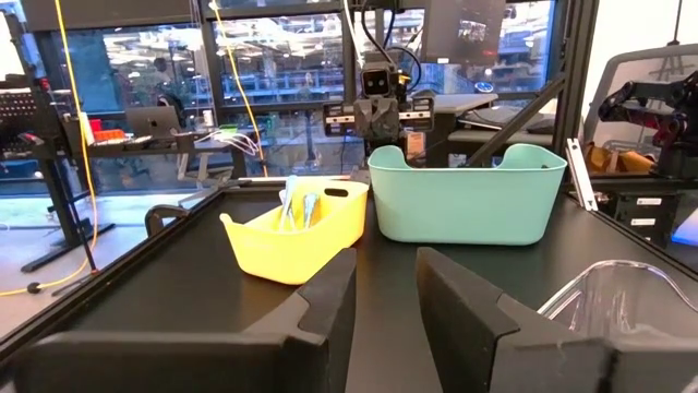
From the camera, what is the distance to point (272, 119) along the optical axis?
136.52 inches

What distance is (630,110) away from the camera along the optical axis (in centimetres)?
72.7

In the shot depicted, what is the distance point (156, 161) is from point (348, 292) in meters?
3.853

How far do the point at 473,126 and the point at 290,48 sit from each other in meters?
2.709

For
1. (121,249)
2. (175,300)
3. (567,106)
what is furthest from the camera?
(121,249)

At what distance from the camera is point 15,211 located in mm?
3257

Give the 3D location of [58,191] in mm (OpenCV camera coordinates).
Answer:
(-1996, -58, 2368)

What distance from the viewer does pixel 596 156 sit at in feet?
3.922

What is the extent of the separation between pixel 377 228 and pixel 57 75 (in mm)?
3911

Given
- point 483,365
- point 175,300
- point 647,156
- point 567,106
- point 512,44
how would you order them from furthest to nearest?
point 512,44, point 647,156, point 567,106, point 175,300, point 483,365

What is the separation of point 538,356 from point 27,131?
8.481 feet

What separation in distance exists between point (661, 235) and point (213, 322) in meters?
0.855

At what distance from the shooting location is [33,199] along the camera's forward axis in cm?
341.8

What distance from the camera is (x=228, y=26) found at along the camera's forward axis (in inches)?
127.06

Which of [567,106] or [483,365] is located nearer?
[483,365]

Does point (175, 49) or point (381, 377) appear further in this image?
point (175, 49)

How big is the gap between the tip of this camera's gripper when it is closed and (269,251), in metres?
0.317

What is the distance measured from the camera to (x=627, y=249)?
1.534 feet

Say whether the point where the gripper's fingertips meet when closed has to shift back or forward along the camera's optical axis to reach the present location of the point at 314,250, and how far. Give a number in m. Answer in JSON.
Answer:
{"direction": "forward", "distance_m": 0.299}

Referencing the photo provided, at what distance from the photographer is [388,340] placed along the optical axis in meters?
0.320

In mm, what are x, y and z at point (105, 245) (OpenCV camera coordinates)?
(-1805, 328, 2552)

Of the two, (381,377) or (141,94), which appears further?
(141,94)

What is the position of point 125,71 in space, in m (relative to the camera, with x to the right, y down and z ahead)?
(-2.123, -1.206, 3.276)

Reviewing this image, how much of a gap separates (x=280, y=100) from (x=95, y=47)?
1.734 meters

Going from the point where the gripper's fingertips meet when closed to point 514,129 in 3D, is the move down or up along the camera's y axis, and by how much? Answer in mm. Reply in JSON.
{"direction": "up", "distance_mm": 158}

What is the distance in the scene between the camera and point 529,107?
0.683 metres

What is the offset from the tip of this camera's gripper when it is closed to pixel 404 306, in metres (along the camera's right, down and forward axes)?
(0.044, 0.091, 0.257)
